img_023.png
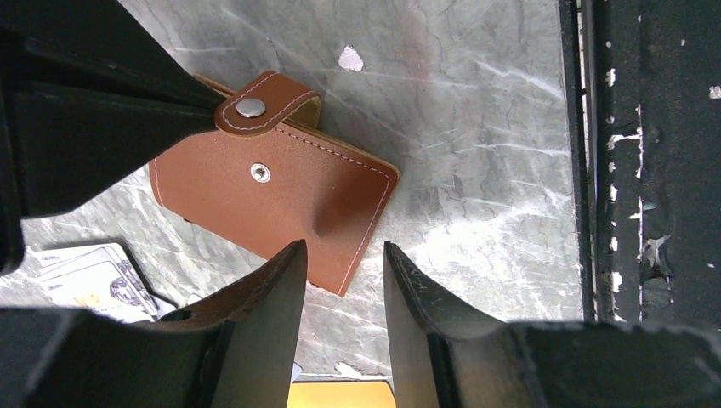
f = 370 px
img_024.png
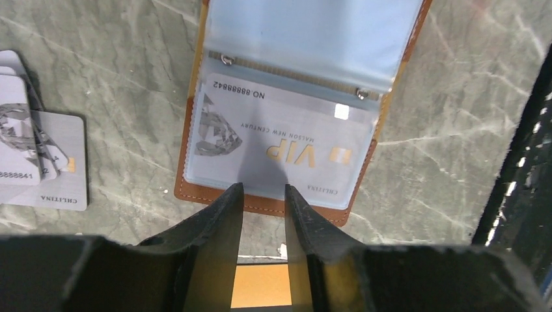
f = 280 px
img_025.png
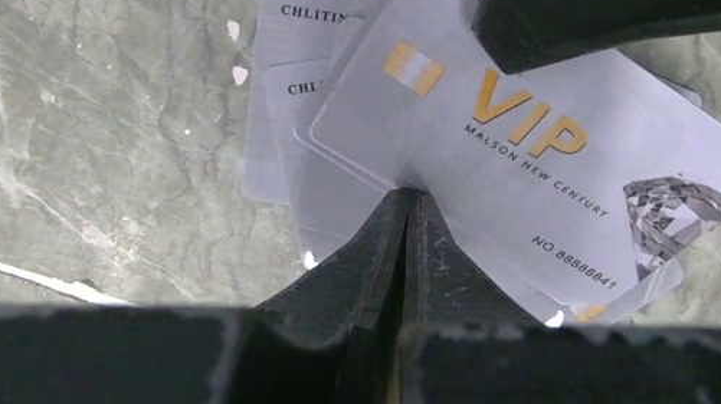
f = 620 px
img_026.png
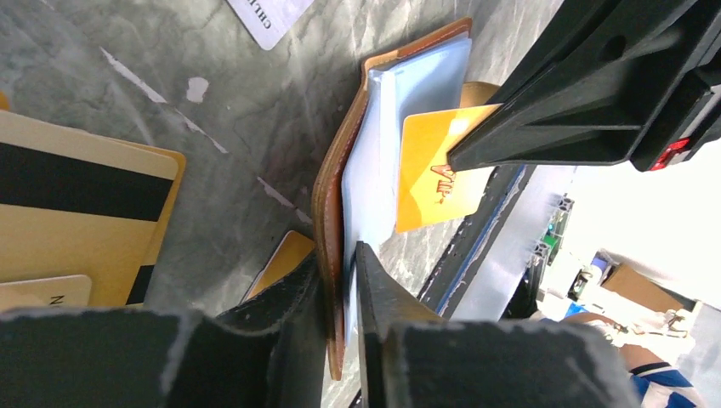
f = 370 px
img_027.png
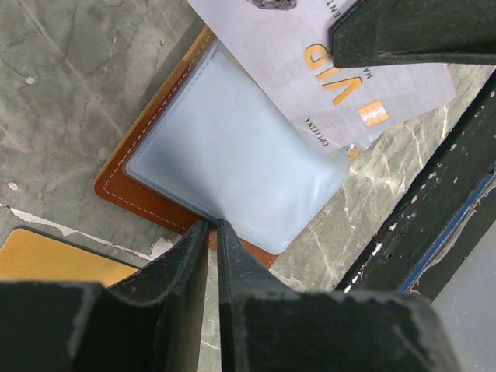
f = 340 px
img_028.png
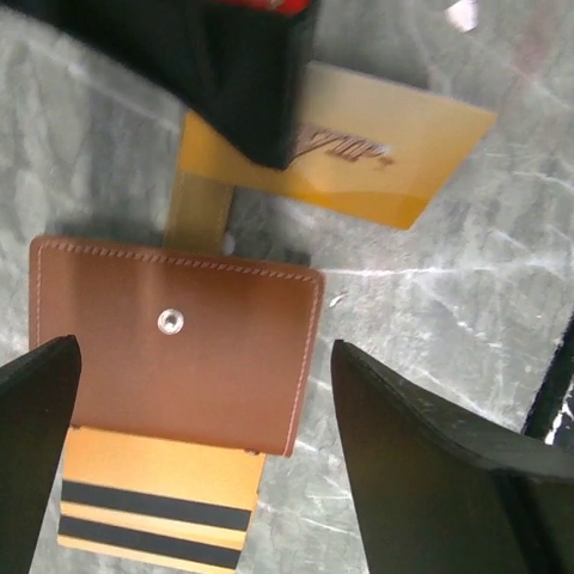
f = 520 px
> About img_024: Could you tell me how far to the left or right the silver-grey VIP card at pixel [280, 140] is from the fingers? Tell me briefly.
My estimate is 0.8 cm to the right.
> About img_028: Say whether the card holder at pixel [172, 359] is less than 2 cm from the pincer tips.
no
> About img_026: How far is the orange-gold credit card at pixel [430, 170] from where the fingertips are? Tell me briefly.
6.5 cm.
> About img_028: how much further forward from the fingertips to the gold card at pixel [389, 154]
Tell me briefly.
5.3 cm in the pointing direction.
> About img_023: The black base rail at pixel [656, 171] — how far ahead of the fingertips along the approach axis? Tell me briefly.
Looks like 1.1 cm.
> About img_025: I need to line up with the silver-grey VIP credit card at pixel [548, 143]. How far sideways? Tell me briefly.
3.2 cm to the right, approximately.
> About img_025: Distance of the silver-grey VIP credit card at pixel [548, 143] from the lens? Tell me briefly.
Roughly 14.7 cm.
